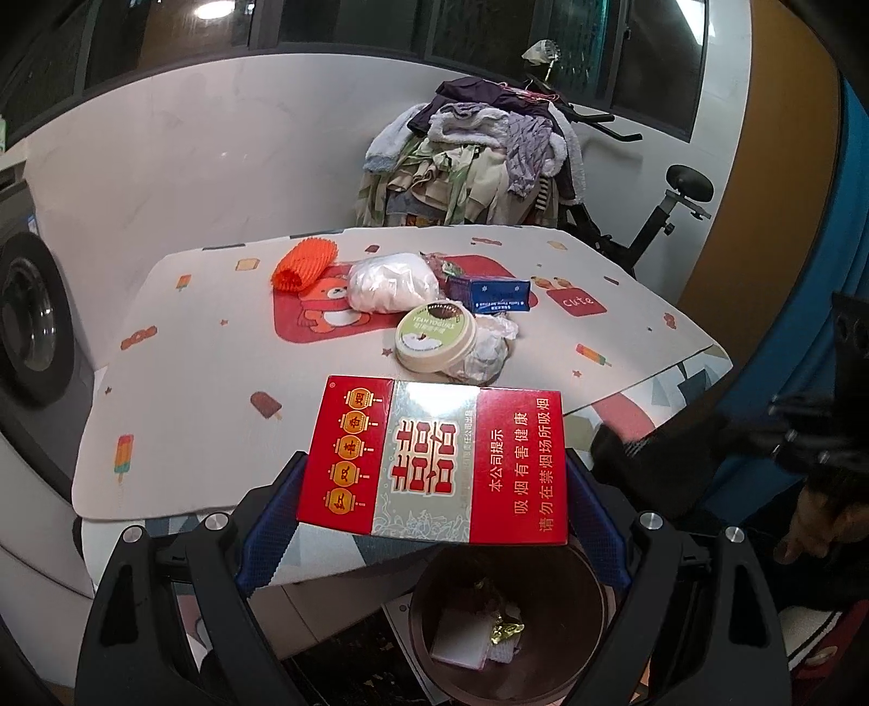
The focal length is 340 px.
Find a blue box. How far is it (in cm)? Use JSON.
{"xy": [488, 292], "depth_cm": 37.4}
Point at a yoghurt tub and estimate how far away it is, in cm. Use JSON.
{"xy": [435, 335], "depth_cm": 33.0}
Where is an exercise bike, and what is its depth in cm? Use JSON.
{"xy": [668, 210], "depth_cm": 93.6}
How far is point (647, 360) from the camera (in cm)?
41.6
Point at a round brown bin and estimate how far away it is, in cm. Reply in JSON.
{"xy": [591, 609], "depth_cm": 32.5}
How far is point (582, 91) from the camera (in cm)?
128.0
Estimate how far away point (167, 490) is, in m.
0.198
